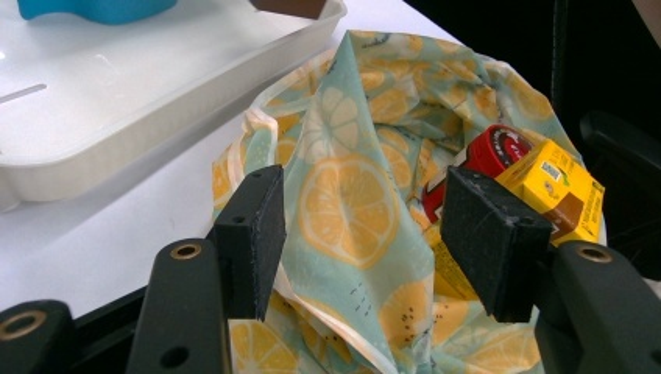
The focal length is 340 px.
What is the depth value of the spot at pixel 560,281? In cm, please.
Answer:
Estimated at 7 centimetres.
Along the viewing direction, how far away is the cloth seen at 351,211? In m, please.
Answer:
0.15 metres or so.
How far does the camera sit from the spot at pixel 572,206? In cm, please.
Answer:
About 15 centimetres from the camera.
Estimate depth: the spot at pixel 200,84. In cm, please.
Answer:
Around 20 centimetres.
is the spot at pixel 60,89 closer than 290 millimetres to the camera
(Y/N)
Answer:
Y
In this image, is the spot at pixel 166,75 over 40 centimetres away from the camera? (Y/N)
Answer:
N
